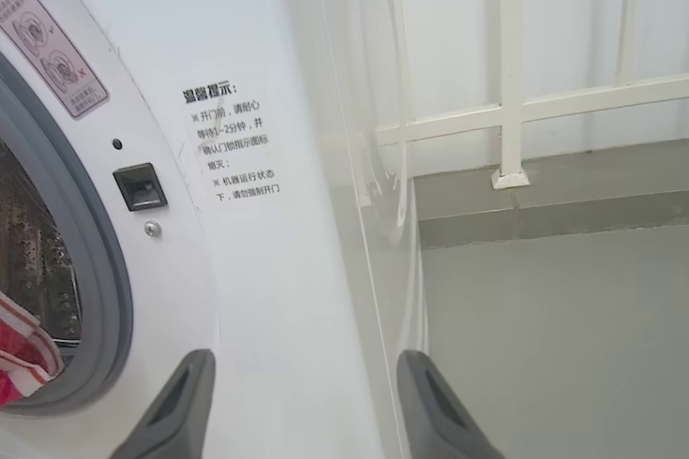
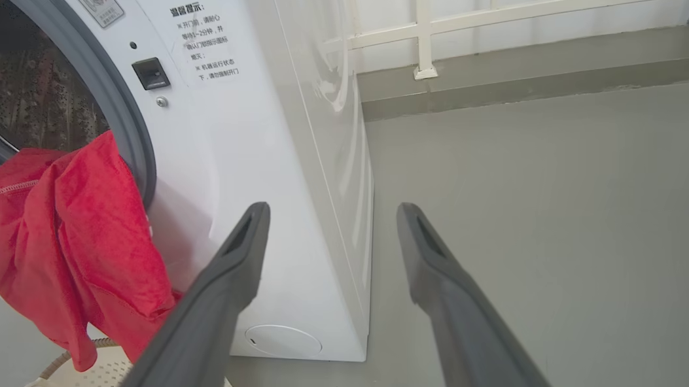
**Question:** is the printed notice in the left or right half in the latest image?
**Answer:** left

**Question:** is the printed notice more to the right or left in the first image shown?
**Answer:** left

